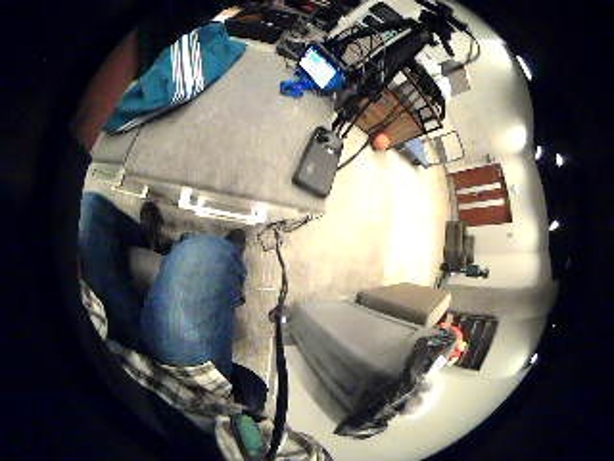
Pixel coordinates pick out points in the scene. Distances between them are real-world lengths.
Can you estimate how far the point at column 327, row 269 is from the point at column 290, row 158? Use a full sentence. Between the point at column 290, row 158 and the point at column 327, row 269, the distance is 83.0 centimetres.
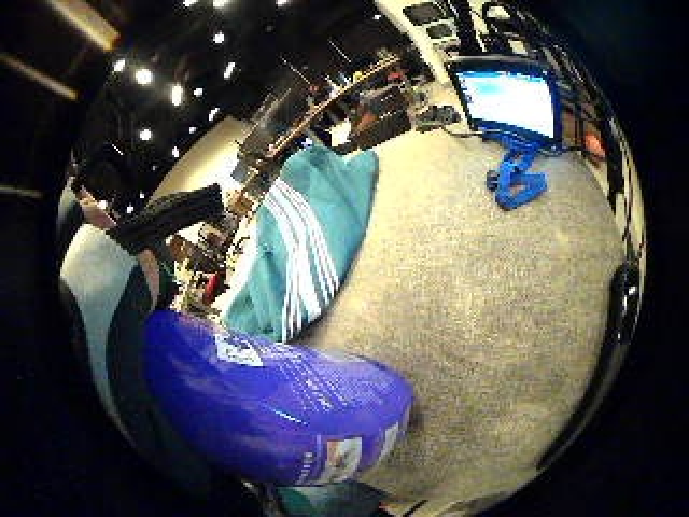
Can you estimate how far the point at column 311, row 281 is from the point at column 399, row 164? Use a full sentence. Between the point at column 399, row 164 and the point at column 311, row 281, the distance is 20.4 centimetres.
